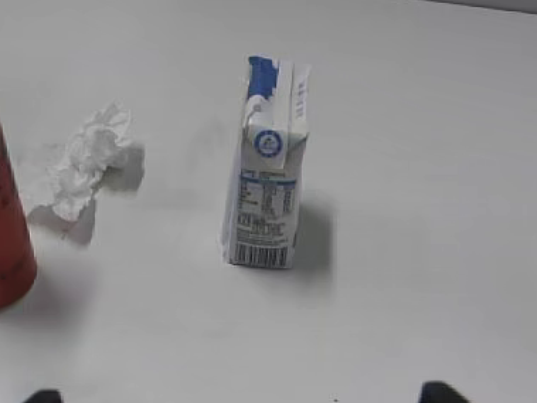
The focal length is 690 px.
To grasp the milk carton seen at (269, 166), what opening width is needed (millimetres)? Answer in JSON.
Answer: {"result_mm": 34}
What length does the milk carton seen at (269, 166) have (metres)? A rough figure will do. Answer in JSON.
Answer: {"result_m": 0.12}
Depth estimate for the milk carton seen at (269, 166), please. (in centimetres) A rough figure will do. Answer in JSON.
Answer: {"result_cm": 36}
